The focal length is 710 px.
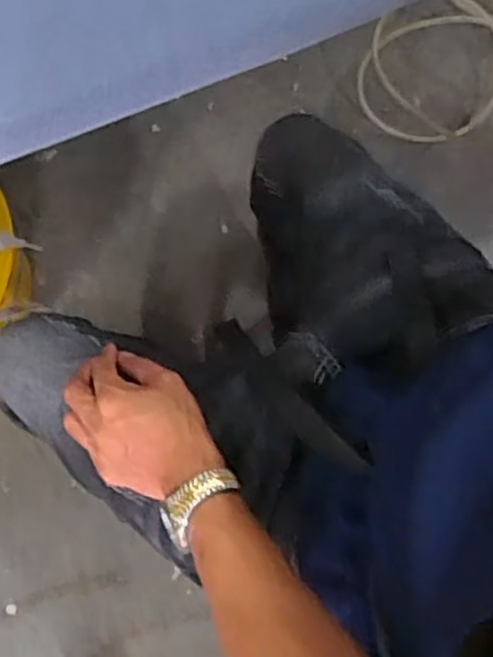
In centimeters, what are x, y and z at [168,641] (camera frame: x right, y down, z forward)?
(-11.6, 41.8, 107.7)

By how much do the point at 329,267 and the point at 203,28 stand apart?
25.9 centimetres

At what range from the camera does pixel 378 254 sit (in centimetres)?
64.4

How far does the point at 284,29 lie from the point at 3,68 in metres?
0.188

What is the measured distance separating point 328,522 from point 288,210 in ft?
1.060

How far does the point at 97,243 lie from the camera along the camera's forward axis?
113.6 cm

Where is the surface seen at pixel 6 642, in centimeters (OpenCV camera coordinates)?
(-34.4, 42.8, 106.4)

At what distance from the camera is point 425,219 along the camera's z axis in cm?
66.5

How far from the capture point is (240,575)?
1.542 ft

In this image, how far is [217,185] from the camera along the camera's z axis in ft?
3.779

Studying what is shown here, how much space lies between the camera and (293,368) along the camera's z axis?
1.959ft

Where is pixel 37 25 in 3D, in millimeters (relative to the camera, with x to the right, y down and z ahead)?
(-135, -196, 417)

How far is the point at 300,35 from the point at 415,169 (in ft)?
2.892

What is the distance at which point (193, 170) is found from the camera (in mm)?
1114

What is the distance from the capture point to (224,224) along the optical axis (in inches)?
46.02

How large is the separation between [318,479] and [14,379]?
281 mm

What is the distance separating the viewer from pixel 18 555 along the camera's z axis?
3.578 ft
